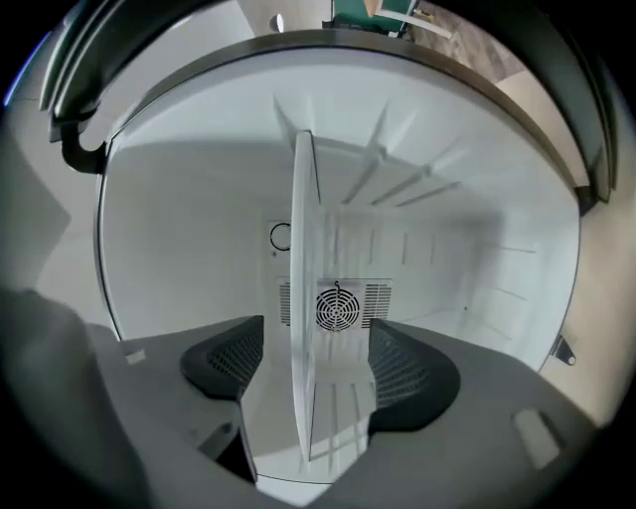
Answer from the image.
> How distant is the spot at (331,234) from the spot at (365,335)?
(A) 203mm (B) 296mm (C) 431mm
A
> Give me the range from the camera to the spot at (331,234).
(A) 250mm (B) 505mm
A
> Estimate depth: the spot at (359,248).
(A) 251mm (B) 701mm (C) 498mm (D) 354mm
A
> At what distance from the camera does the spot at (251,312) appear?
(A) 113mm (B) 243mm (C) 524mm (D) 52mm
B
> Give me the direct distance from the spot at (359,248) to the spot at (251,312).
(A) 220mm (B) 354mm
A
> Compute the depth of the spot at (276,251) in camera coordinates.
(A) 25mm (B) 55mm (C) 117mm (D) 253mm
D
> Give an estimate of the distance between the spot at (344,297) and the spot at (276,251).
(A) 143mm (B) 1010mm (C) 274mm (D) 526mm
A
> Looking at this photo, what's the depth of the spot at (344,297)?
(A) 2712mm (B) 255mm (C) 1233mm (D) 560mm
B
